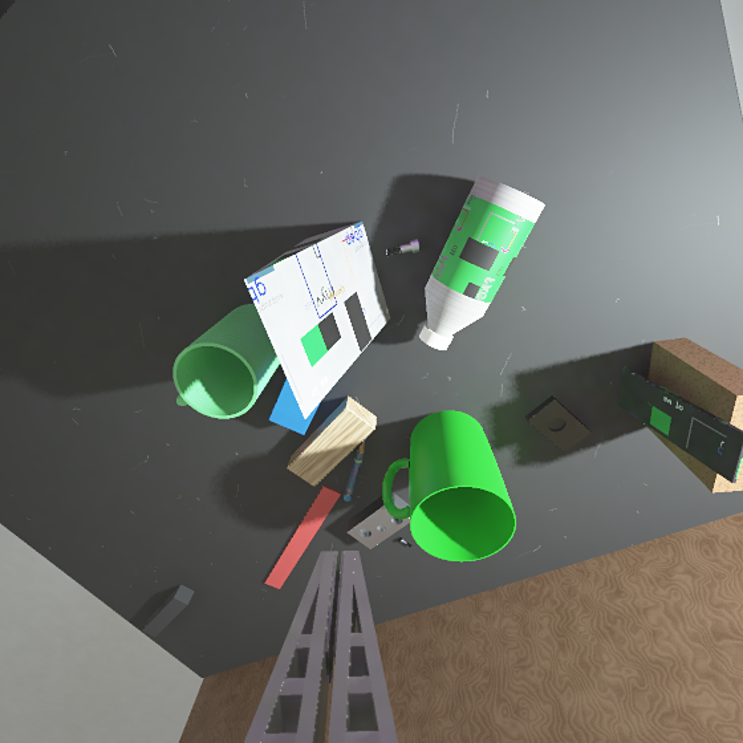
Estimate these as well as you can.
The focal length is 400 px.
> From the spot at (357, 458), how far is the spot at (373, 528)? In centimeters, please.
11 cm
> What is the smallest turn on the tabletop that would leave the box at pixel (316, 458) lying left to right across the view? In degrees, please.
50°
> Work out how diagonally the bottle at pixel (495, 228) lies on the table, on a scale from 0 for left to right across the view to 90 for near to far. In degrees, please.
68°
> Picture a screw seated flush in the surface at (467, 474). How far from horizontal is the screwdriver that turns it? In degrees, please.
0°
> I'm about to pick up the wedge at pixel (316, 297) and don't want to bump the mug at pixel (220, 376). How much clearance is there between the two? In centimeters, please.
5 cm
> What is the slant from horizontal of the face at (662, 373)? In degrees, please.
90°
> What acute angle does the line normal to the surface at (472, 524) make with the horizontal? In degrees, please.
1°
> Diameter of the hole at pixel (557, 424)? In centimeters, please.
2 cm
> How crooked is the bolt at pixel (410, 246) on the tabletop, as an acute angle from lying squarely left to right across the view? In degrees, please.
13°
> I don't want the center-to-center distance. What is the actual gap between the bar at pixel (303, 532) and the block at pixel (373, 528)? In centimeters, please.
3 cm
